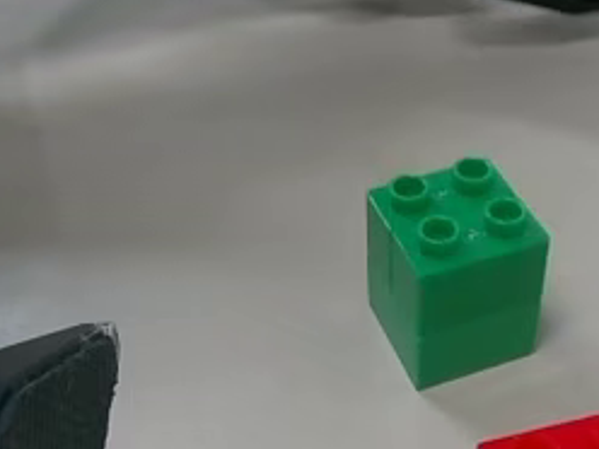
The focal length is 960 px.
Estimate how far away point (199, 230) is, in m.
0.261
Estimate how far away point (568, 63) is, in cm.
31.4
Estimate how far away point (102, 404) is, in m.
0.096
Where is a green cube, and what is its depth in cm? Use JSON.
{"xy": [455, 245], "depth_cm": 19.8}
